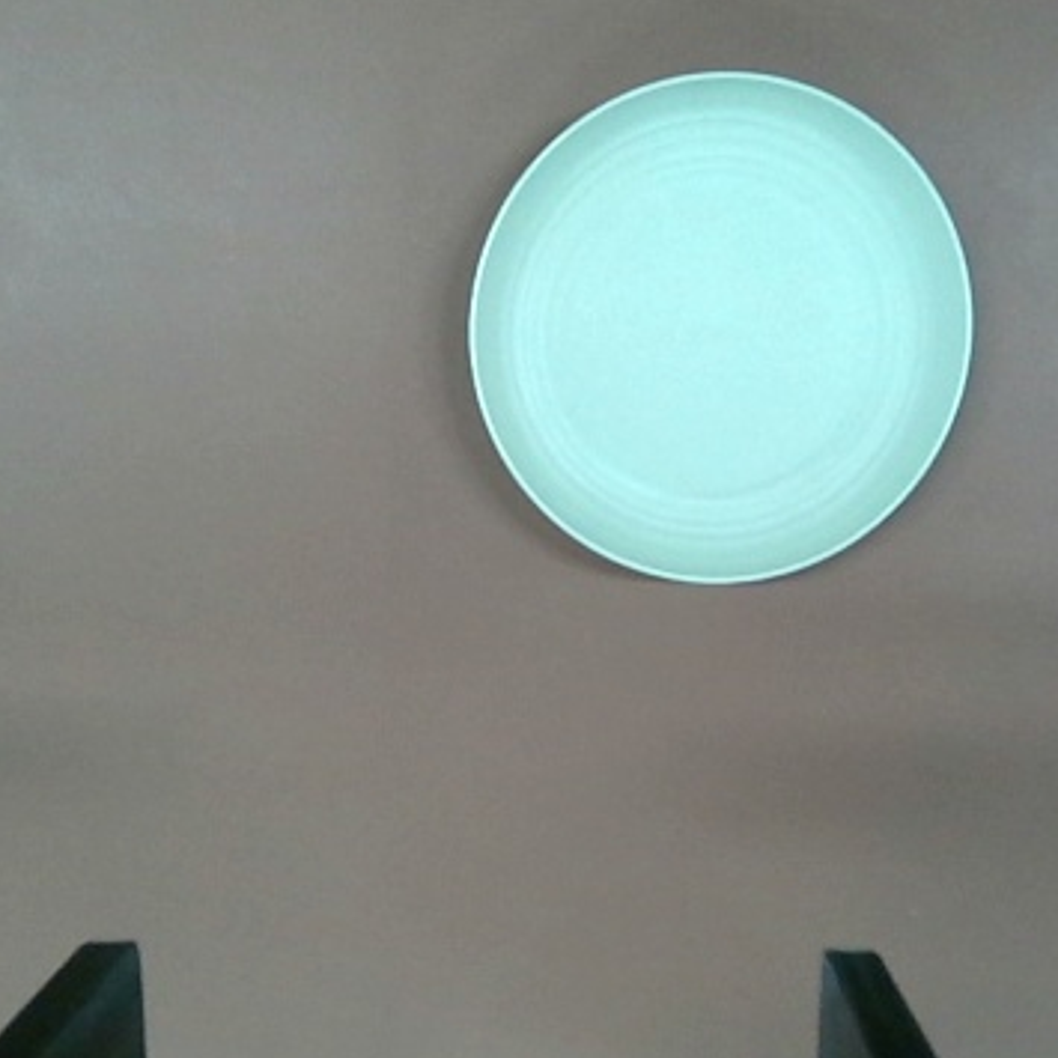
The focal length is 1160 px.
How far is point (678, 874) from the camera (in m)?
0.586
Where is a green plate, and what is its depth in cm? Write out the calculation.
Location: (722, 314)
Endpoints: (721, 73), (721, 579)
Apparent size = 579 - 73 = 506 px
Real size ≈ 22.7 cm
Depth = focal length · real size / apparent size = 1160 · 22.7 / 506 = 52.0 cm
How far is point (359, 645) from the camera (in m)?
0.565
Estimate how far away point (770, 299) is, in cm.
53.3
